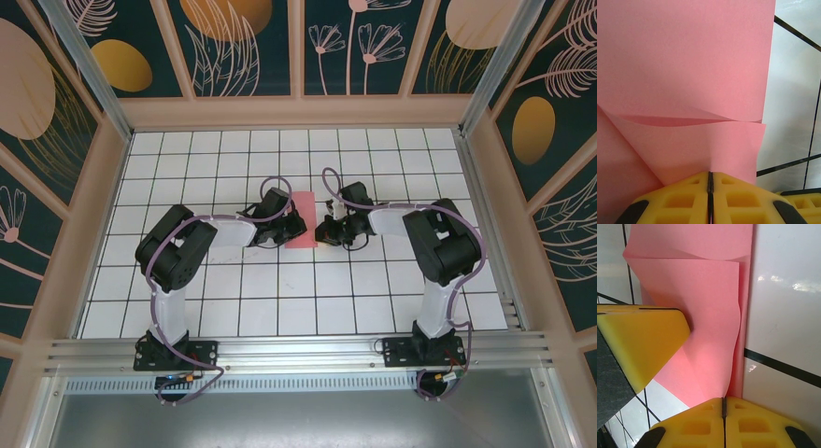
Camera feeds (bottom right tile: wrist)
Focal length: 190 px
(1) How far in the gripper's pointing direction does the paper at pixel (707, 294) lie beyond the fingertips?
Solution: 0.018 metres
